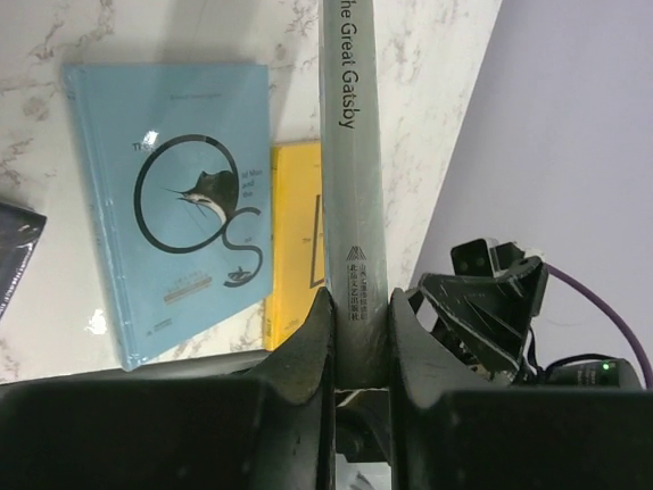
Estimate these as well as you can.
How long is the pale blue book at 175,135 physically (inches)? 8
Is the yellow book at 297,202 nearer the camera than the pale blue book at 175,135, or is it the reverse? pale blue book
